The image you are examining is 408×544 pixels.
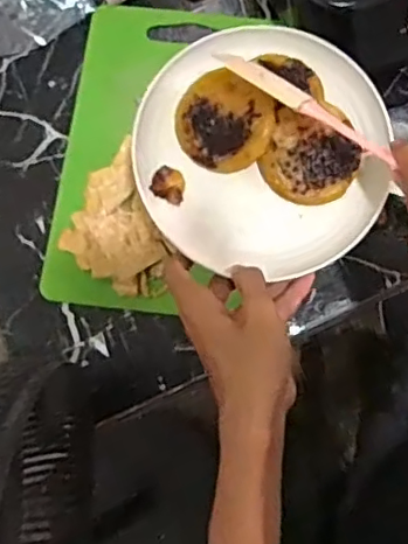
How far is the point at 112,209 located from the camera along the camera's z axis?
0.629m

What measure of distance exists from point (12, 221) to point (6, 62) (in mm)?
160

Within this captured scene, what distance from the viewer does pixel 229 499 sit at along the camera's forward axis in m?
0.425

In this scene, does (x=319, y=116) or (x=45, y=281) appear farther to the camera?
(x=45, y=281)

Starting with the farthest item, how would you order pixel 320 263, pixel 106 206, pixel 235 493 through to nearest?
1. pixel 106 206
2. pixel 320 263
3. pixel 235 493

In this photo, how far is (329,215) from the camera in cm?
51.3

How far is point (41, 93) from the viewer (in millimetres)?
675

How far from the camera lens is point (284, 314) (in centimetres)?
49.3

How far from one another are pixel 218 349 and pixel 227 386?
24 mm

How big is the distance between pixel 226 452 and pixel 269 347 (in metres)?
0.067

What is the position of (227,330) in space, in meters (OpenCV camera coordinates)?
(0.016, 0.036, 0.441)

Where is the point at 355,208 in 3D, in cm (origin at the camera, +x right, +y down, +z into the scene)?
(11.5, -4.8, 50.7)

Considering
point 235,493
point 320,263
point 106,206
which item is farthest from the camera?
point 106,206

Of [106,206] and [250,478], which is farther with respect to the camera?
[106,206]

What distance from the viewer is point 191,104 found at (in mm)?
512

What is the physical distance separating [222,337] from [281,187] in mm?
133

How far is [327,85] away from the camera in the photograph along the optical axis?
0.516m

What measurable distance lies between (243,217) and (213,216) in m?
0.023

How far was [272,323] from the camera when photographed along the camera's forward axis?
1.473ft

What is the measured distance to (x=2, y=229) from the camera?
66.2 centimetres

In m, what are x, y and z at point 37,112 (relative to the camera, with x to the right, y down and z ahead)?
(-0.159, -0.156, 0.673)

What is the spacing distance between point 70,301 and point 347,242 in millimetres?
267
